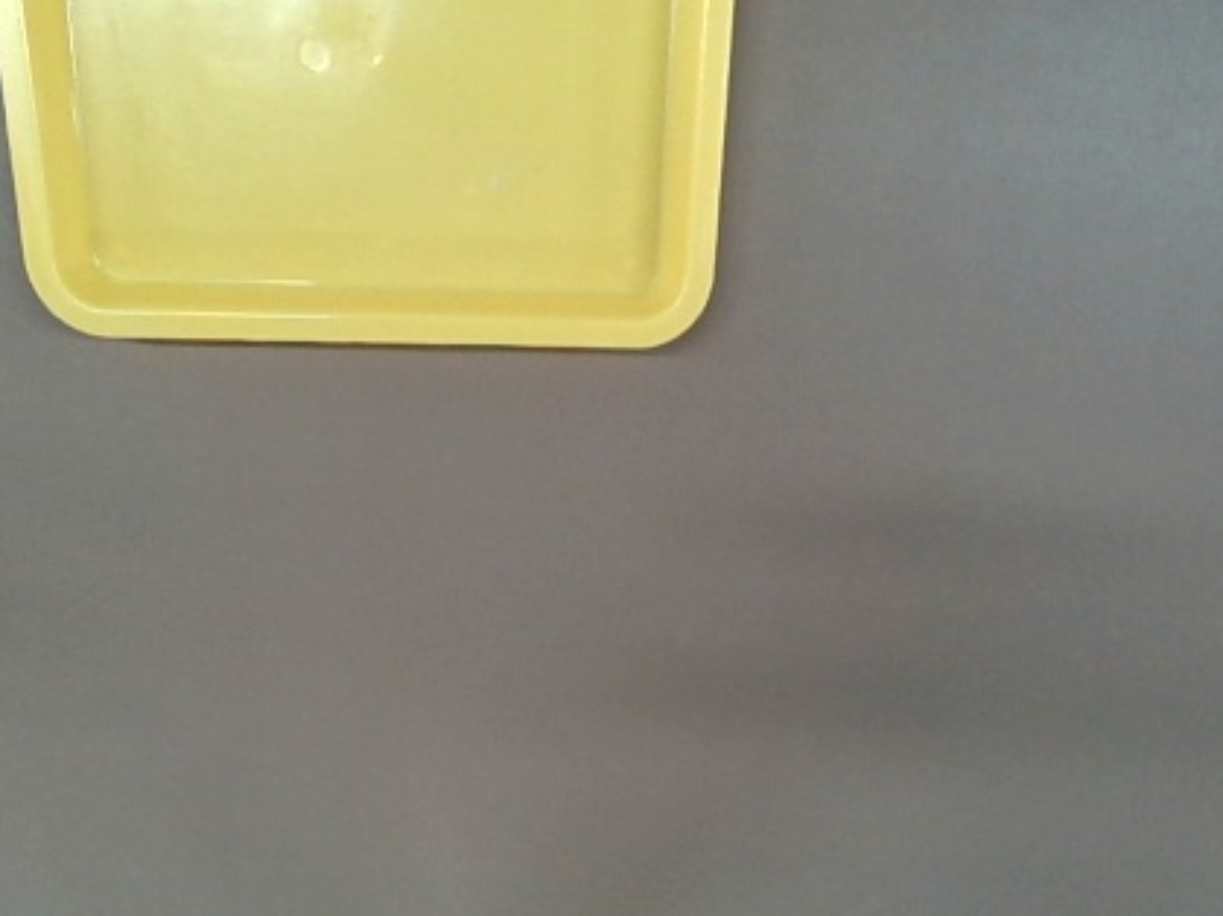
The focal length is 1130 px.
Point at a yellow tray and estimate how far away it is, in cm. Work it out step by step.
Pixel: (363, 150)
Opposite edges: (7, 118), (725, 118)
Apparent size = 725 - 7 = 718 px
True size ≈ 33.4 cm
Depth = focal length * true size / apparent size = 1130 * 33.4 / 718 = 52.6 cm
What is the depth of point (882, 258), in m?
0.58
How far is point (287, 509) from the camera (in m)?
0.61
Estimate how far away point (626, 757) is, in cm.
67.6
